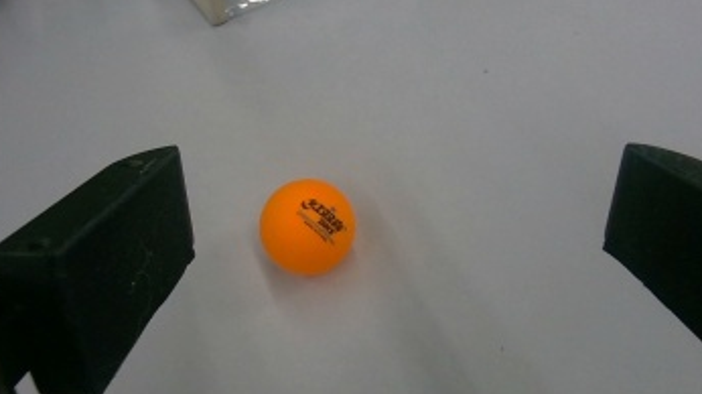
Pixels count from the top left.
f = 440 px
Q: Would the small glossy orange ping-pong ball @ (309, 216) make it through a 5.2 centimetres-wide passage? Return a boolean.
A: true
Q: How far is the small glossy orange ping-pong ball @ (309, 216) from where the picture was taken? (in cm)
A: The small glossy orange ping-pong ball @ (309, 216) sits about 17.0 centimetres away.
